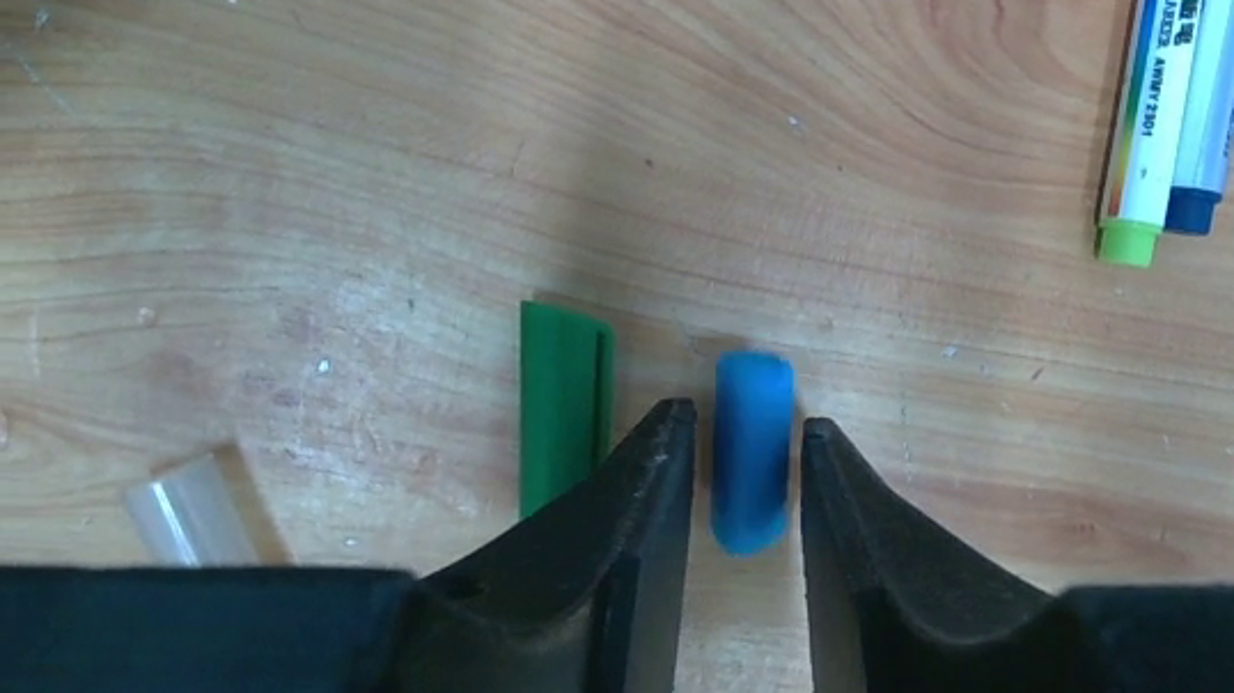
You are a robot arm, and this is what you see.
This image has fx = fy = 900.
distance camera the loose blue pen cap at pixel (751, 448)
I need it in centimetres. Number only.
14.2

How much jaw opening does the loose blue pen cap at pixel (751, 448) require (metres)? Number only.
0.012

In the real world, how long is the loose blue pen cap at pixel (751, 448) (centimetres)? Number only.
3.3

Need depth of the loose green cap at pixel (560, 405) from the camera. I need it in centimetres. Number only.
13.9

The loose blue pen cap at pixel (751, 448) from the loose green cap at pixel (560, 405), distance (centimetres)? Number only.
3.1

